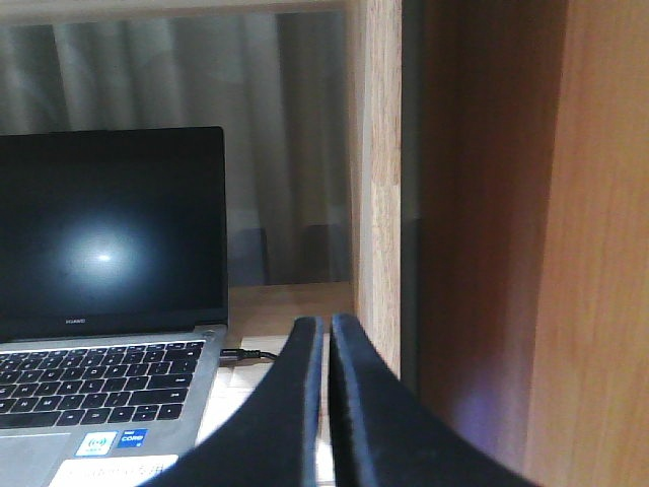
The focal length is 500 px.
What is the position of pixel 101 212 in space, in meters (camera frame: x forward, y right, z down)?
(0.532, -0.240, -0.019)

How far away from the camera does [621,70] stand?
0.27 metres

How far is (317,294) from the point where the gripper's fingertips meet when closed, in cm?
49.5

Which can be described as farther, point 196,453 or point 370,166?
point 370,166

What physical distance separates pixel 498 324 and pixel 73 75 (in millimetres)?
585

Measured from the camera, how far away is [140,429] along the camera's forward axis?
1.257ft

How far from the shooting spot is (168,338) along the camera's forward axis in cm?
50.2

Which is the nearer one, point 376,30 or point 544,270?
point 376,30

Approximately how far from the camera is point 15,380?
0.45m

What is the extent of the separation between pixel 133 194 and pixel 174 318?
0.458ft

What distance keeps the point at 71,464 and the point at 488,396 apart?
360 mm

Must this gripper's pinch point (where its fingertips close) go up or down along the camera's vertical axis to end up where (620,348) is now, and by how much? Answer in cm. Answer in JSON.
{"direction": "down", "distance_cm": 3.6}

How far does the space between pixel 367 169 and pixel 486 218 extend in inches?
8.18

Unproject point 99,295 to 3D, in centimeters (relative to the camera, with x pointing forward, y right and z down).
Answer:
(52.3, -23.7, 6.8)

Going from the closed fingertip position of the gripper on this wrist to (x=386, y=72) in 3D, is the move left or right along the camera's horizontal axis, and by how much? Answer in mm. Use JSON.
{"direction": "right", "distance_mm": 33}

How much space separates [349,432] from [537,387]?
34.3cm

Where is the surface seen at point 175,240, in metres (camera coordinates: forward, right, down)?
(0.530, -0.161, 0.012)

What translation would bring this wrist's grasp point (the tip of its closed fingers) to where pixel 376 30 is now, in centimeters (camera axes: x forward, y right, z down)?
(15.3, 2.7, -13.9)

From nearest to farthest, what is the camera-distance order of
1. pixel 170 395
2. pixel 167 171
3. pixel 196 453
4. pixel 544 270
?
1. pixel 196 453
2. pixel 544 270
3. pixel 170 395
4. pixel 167 171

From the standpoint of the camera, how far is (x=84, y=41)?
2.078ft

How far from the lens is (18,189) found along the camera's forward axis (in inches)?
21.05

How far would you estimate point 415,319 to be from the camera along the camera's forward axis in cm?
79.4

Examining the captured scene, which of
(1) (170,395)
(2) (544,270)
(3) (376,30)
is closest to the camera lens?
(3) (376,30)

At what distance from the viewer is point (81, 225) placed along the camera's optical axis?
20.87 inches

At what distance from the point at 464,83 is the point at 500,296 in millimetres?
249

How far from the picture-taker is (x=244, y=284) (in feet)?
2.27

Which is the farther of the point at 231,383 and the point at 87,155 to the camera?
the point at 87,155
